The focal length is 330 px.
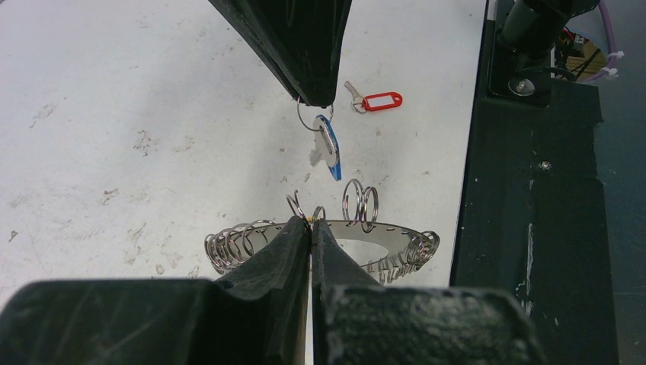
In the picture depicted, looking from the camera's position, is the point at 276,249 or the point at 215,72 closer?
the point at 276,249

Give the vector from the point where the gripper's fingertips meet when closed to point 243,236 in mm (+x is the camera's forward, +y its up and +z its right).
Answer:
(19, -8, -34)

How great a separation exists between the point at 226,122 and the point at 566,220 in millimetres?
371

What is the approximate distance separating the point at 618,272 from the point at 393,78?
0.300 meters

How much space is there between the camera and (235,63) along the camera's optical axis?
427 millimetres

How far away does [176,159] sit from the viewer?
0.363 meters

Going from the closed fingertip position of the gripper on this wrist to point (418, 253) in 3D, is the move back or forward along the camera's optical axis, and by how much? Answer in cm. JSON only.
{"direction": "forward", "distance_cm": 4.1}

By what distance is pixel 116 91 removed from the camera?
0.411 meters

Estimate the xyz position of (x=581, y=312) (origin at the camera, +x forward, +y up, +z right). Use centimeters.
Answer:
(27.9, -10.8, 22.3)

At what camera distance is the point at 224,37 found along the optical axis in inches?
17.73

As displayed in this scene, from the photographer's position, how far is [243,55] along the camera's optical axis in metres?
0.434

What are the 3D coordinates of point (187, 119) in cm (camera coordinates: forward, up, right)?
(38.8, 7.9, -15.7)

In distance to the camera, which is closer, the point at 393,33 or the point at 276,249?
the point at 276,249

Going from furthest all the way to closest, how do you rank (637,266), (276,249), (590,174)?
(590,174) → (637,266) → (276,249)

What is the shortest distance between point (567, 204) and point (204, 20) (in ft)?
1.664

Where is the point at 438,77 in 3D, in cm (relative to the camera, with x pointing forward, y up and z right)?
(40.7, 13.5, 14.6)

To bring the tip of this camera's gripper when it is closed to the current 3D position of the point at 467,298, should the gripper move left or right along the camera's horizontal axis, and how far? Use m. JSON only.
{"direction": "right", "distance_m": 0.019}

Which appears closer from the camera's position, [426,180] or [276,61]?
[276,61]

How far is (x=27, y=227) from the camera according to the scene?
330 mm

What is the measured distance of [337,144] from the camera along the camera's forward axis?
0.364m

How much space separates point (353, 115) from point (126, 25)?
1.187 feet

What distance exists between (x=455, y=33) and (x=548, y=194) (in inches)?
9.80

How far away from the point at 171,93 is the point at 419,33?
334 millimetres

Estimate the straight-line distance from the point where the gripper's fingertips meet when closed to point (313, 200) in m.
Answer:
0.187

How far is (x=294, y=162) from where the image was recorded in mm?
357

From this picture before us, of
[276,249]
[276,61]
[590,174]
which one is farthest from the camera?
[590,174]

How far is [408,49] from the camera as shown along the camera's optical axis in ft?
1.415
